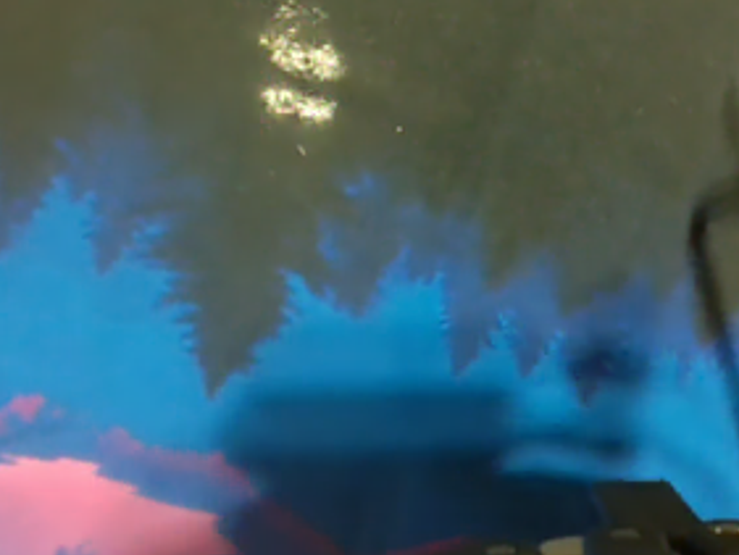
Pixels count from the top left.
**What's the z-distance of the surface at column 411, row 335 from the camera? Roughly is fine. Spell it out.**
forty-three centimetres

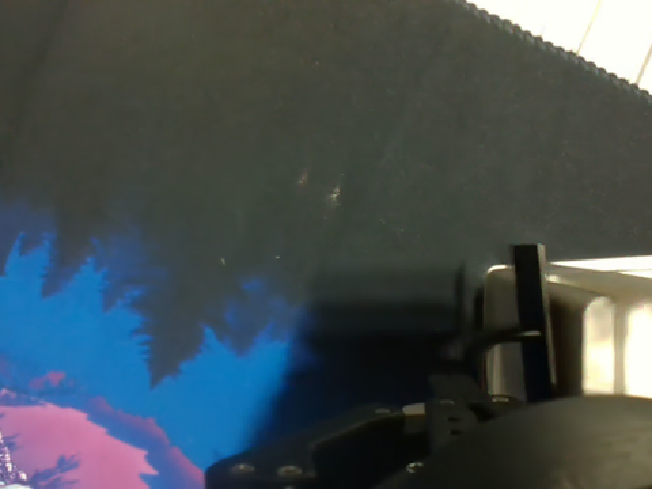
**What's the z-distance of the surface at column 277, row 140 from the camera? Roughly is fine. Spell it out.**
forty centimetres

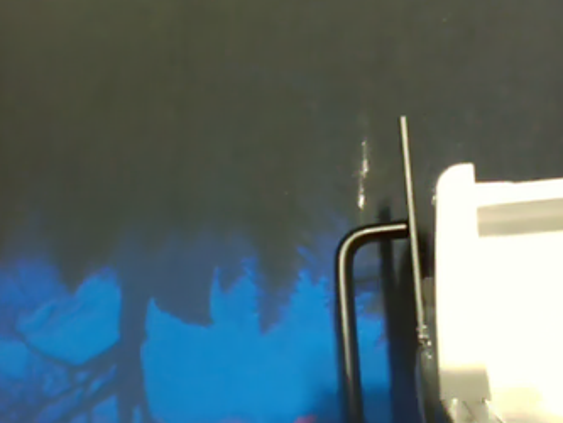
**What's the z-distance of the surface at column 245, row 373 from the camera? Roughly is fine. Spell it out.**
forty-one centimetres

